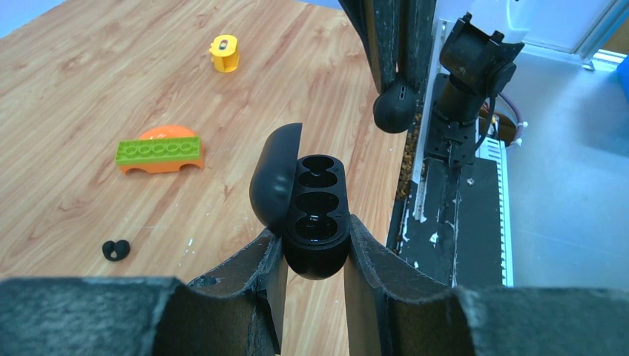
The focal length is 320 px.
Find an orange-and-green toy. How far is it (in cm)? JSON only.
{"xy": [167, 148], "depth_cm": 39.1}
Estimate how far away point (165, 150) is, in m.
0.39
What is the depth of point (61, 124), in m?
0.44
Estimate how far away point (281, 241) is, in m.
0.11
